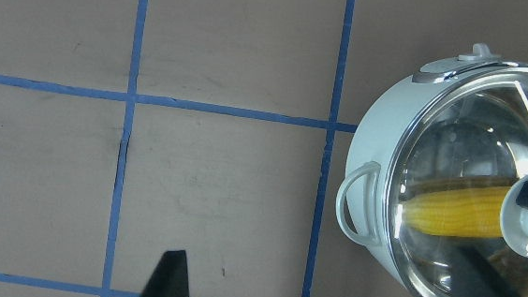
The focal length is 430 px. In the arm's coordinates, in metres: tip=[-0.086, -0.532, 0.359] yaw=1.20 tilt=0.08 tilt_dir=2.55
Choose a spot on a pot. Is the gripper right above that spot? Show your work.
Pot: at (384, 156)
Where the gripper would land: (288, 141)
Gap right in the picture ≈ 0.079 m
Gap up in the picture ≈ 0.004 m
Picture right, in the arm's axes = (cos(yaw), sin(yaw)) = (cos(1.20), sin(1.20)) = (0.362, 0.932)
Picture up, in the arm's axes = (-sin(yaw), cos(yaw)) = (-0.932, 0.362)
Move = gap right × picture right + gap up × picture up = 0.079 × (0.362, 0.932) + 0.004 × (-0.932, 0.362) = (0.025, 0.075) m
New position = tip + move = (-0.086, -0.532) + (0.025, 0.075) = (-0.061, -0.457) m
Length of the move = √(0.025² + 0.075²) = 0.079 m
Lined up (within 0.02 m)? 0.079 ≥ 0.02, so no
